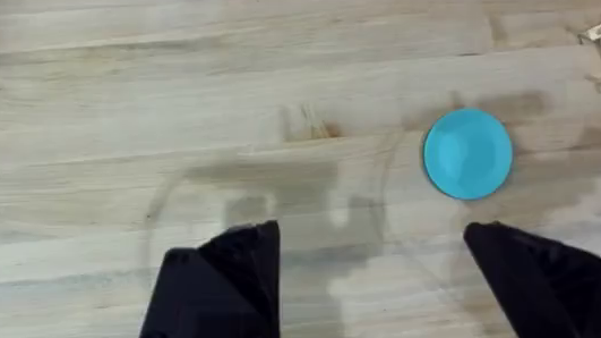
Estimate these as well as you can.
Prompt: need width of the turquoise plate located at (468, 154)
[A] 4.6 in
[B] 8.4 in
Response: A

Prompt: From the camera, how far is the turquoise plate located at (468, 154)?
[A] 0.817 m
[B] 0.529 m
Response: B

